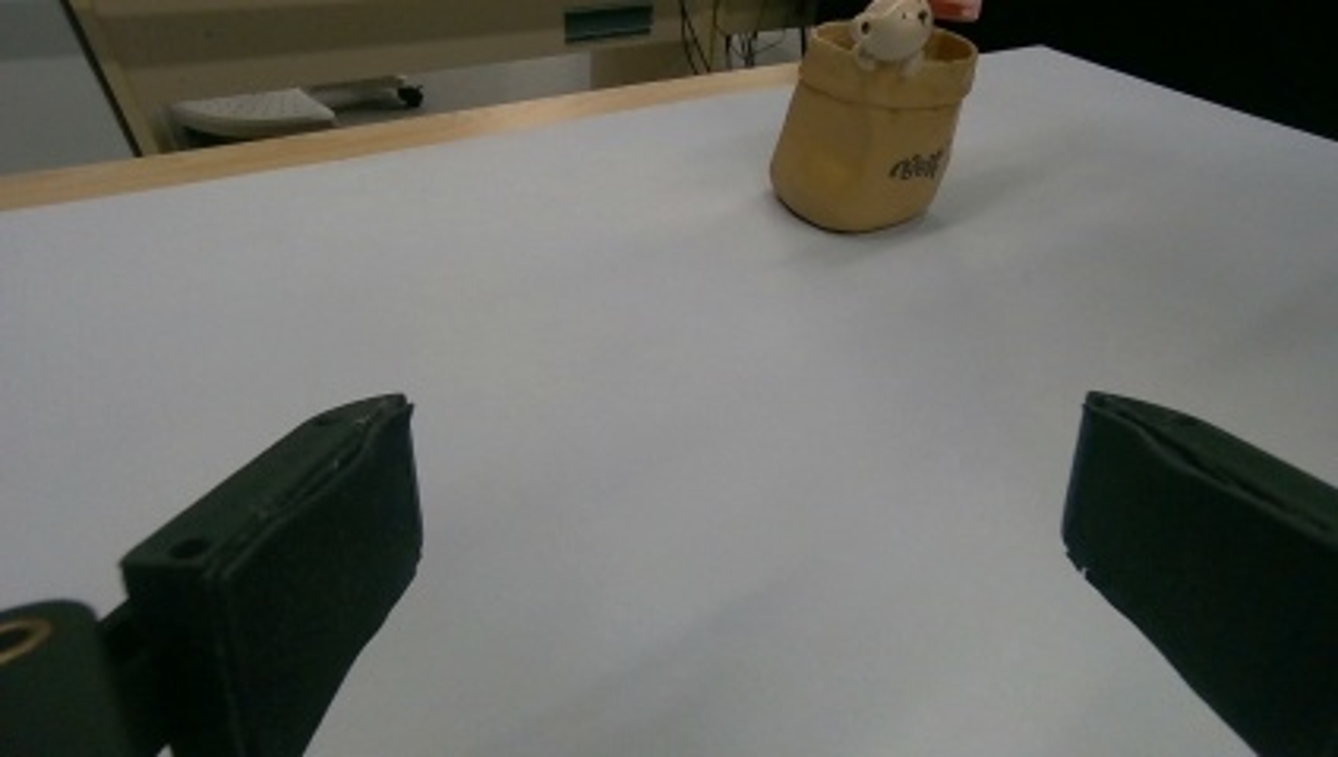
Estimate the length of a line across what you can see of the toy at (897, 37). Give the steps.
Actual span: about 2.8 cm
Edges: (853, 37), (926, 37)
Span in pixels = 926 - 853 = 73 px
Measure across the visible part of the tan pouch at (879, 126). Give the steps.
Actual span: about 7.3 cm
Edges: (793, 101), (947, 147)
Span in pixels = sqrt((947 - 793)^2 + (147 - 101)^2) = 161 px
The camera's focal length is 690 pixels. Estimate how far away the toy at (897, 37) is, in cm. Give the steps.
Distance from the camera = focal length * actual span / span in pixels = 690 * 2.8 / 73 = 26.5 cm
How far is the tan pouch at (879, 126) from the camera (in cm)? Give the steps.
Distance from the camera = focal length * actual span / span in pixels = 690 * 7.3 / 161 = 31.3 cm
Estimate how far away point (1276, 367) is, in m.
0.266
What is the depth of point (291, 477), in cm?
6.7
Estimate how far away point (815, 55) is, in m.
0.294
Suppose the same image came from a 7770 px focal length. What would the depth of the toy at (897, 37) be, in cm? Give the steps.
Distance from the camera = focal length * actual span / span in pixels = 7770 * 2.8 / 73 = 298.0 cm
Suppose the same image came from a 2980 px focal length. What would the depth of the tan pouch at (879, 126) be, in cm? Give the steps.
Distance from the camera = focal length * actual span / span in pixels = 2980 * 7.3 / 161 = 135.1 cm
